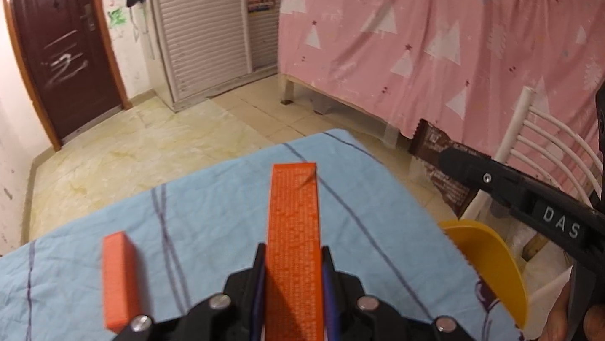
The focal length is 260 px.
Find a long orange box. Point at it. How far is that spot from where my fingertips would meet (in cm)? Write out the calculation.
Where the fingertips would meet: pixel (291, 261), depth ≈ 13.1 cm
Long orange box: pixel (294, 296), depth ≈ 9.6 cm
Forward = object depth − fingertip depth = 9.6 − 13.1 = -3.5 cm
Right of the fingertips ≈ 0.1 cm
Down from the fingertips ≈ 0.6 cm
Straight-line distance = √(forward² + right² + down²) = √((-3.5)² + 0.1² + 0.6²) = 3.6 cm
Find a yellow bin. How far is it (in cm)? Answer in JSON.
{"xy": [483, 249], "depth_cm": 36.0}
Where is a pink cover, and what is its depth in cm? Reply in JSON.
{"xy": [409, 24], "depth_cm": 98.2}
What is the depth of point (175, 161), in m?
1.476
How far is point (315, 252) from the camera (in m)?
0.107
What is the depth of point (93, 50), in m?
1.496
